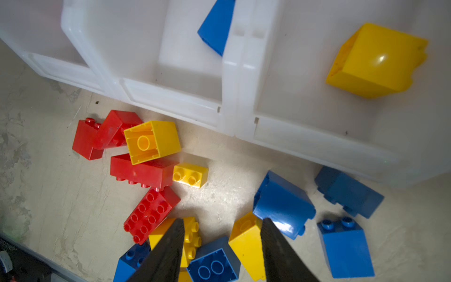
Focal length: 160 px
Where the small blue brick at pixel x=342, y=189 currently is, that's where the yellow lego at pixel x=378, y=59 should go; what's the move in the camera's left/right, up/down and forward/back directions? Left 1.5 cm, down 8.5 cm, forward 1.3 cm
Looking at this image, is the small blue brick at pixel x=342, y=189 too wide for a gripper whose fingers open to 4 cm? No
